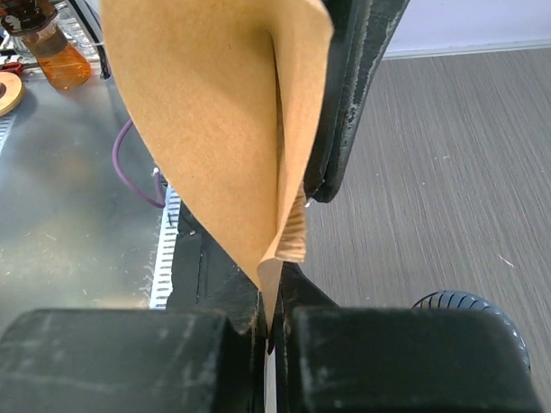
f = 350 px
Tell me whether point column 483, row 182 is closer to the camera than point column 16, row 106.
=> Yep
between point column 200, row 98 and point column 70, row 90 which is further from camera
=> Point column 70, row 90
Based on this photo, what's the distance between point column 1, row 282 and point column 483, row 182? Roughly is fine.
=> 76 cm
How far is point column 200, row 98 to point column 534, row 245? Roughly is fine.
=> 56 cm
